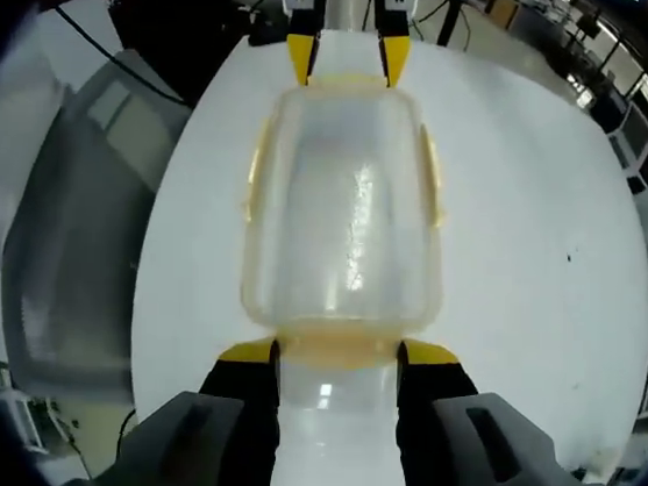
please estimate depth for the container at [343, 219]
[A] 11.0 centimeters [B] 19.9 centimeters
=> B
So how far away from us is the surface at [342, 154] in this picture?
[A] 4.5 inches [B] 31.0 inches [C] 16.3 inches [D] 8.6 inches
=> D
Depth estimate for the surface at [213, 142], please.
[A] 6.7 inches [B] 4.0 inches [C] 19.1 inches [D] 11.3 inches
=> D
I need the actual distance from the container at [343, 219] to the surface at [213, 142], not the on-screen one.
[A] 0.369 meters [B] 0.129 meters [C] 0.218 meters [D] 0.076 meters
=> C
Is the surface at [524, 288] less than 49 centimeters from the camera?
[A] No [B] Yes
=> B
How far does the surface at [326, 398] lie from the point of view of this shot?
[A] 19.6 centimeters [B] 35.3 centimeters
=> A
